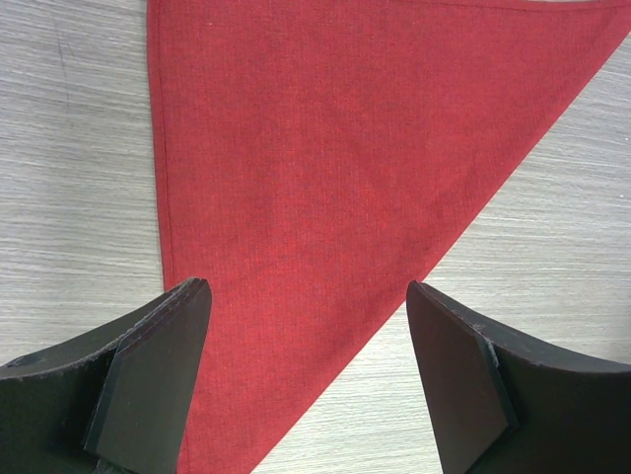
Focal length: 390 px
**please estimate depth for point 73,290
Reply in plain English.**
I'd estimate 30 cm.

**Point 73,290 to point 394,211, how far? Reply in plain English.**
They're about 28 cm apart.

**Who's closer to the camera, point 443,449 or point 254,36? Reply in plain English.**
Point 443,449 is closest.

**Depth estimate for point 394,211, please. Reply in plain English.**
36 cm from the camera.

